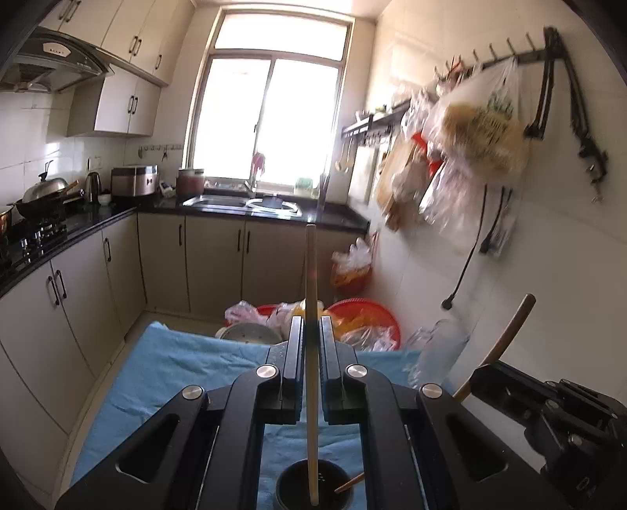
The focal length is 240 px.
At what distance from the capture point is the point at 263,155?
152.2 centimetres

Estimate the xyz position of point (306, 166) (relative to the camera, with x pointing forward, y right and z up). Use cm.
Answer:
(182.3, -4.2, 75.2)

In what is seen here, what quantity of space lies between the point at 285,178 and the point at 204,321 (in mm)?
1243

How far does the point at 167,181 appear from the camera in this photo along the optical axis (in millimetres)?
1609

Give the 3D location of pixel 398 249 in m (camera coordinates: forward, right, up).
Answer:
(1.015, 0.380, 0.053)

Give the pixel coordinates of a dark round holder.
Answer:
(290, 490)

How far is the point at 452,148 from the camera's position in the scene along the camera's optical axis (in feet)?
1.411

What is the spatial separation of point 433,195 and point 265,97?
64.34 inches

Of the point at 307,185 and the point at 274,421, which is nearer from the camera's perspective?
the point at 274,421

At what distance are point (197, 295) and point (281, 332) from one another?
35.10 inches

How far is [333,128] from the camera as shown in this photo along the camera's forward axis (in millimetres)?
1637

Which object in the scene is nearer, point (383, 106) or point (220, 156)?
point (383, 106)

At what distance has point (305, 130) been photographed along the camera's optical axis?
170.6 cm

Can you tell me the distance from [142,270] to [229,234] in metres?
0.703

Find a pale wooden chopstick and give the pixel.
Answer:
(310,275)

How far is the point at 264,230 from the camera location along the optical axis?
133.4cm

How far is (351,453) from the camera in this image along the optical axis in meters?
0.289

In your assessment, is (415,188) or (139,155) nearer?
(415,188)

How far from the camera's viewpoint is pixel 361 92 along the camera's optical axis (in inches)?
59.95

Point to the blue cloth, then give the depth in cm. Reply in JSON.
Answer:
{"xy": [176, 365], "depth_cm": 38.3}
